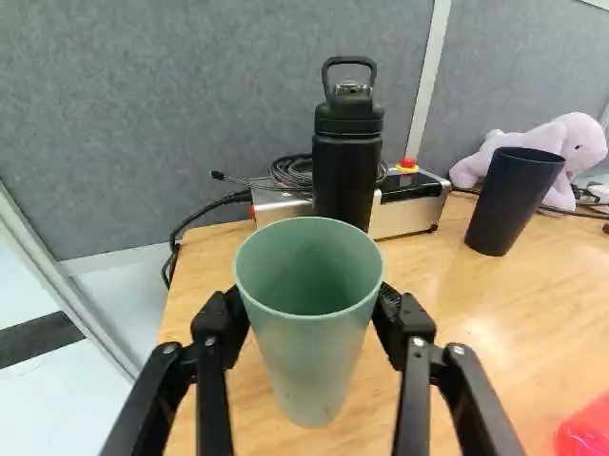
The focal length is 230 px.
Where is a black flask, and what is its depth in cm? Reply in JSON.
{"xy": [344, 176], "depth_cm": 23.3}
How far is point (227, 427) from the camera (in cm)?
8.3
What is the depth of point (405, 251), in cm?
40.9
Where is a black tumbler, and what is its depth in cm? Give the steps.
Location: (514, 200)
Endpoints: (492, 256), (532, 149)
Size in the image = √((532 − 492)² + (256 − 149)²) = 114 px
True size ≈ 18.2 cm
Depth = focal length × true size / size in the image = 230 × 18.2 / 114 = 36.7 cm
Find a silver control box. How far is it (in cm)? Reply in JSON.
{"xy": [404, 216], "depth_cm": 41.3}
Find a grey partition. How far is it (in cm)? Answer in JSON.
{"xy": [191, 113], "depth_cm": 41.5}
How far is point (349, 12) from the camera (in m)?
0.407
